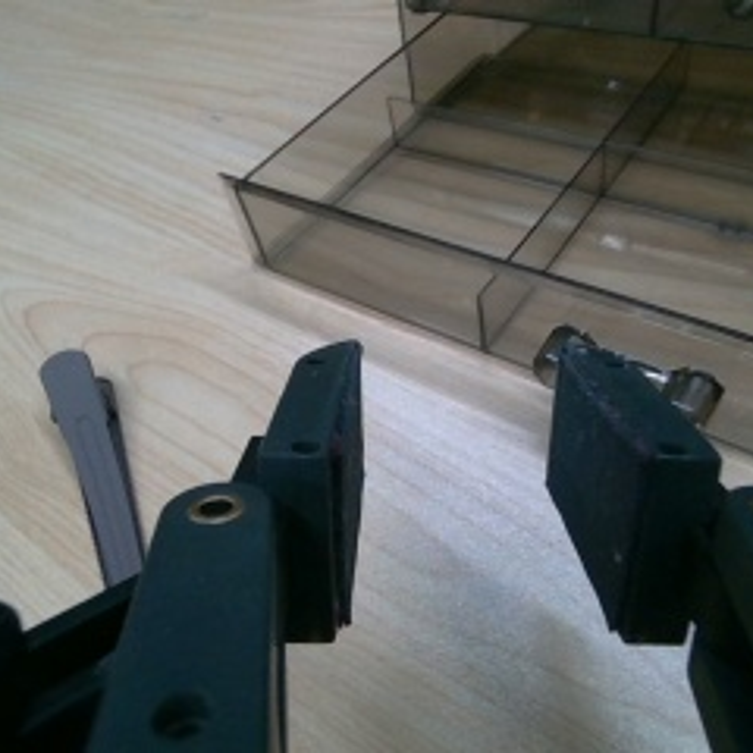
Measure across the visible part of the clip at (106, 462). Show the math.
Real span ≈ 1.2 cm
Opposite edges: (75, 472), (126, 457)
Span in the image = √((126 - 75)² + (472 - 457)²) = 53 px
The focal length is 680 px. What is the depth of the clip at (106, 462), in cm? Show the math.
Depth = focal length · real span / span in the image = 680 · 1.2 / 53 = 15.4 cm
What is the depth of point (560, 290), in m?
0.138
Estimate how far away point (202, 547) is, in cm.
6.2
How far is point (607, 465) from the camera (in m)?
0.079
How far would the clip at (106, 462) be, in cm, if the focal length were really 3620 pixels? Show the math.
Depth = focal length · real span / span in the image = 3620 · 1.2 / 53 = 82.0 cm
